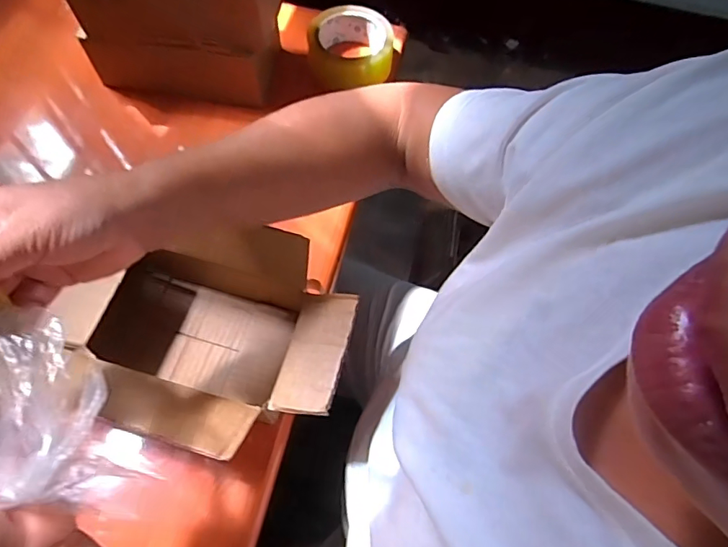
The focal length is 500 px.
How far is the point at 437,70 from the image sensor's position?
1815 mm

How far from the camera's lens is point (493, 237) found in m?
0.324

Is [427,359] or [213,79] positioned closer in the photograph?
[427,359]

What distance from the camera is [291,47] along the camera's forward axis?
0.666 meters

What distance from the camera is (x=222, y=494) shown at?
428 millimetres

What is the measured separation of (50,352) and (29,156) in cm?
45.5

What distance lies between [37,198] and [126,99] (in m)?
0.400

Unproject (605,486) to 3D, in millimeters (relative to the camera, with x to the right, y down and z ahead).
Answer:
(85, 75, 176)

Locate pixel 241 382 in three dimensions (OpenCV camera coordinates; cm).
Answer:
(-11.4, 10.2, 46.3)

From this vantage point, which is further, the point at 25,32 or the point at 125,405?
the point at 25,32

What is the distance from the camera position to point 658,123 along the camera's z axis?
0.758 feet

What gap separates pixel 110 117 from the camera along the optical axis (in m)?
0.617

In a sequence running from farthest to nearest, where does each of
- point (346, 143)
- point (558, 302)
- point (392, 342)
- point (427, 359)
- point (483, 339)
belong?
point (392, 342)
point (346, 143)
point (427, 359)
point (483, 339)
point (558, 302)

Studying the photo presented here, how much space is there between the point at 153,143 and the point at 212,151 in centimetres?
32.2

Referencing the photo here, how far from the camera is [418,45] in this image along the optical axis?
1727 millimetres

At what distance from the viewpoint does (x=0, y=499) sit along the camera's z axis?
0.780ft

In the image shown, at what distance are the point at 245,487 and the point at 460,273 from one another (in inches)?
10.47

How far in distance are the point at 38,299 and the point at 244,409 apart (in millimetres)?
163

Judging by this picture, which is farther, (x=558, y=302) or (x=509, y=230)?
(x=509, y=230)

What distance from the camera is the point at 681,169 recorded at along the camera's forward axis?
0.221 metres

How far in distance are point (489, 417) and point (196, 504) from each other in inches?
11.27

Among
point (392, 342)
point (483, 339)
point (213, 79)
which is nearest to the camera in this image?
point (483, 339)

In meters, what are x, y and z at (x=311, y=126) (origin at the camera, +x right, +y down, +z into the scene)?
(-0.038, -0.104, 0.354)
